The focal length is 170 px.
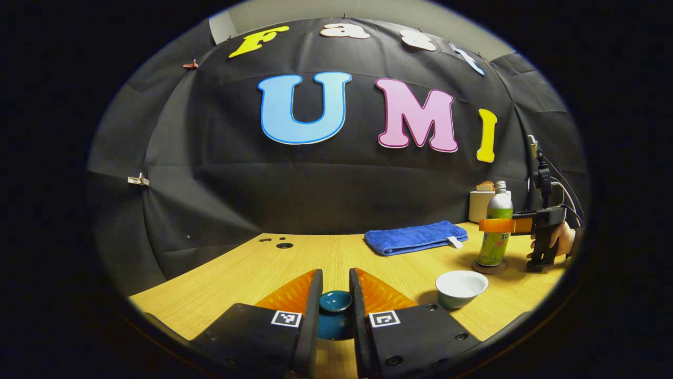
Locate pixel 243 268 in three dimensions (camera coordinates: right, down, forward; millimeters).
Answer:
(-209, 194, 306)

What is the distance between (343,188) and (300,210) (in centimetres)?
17.6

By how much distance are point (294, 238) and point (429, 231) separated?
48.6 centimetres

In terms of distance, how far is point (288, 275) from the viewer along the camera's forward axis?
0.992 ft

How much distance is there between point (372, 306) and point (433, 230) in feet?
1.789

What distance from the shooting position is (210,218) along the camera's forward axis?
1.665 ft

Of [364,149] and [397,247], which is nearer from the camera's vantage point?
[397,247]

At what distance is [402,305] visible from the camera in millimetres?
73

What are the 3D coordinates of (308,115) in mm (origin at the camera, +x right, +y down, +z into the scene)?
(-86, -290, 494)

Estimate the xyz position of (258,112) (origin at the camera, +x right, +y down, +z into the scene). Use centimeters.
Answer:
(-26.3, -31.1, 47.4)

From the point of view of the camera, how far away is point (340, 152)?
1.775ft

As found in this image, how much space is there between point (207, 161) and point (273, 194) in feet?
1.003

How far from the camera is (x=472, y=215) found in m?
0.625

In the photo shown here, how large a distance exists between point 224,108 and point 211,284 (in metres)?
0.629

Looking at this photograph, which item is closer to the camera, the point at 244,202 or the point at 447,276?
the point at 447,276

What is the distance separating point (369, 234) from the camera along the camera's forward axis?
57.0cm

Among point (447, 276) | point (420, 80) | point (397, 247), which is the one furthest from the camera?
point (420, 80)

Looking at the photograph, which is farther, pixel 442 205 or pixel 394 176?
pixel 442 205

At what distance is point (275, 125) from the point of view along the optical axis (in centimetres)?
48.9

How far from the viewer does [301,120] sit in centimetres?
49.6

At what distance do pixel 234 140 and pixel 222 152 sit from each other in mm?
68

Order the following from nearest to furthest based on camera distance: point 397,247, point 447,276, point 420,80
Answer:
point 447,276 → point 397,247 → point 420,80

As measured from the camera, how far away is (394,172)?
0.574 meters
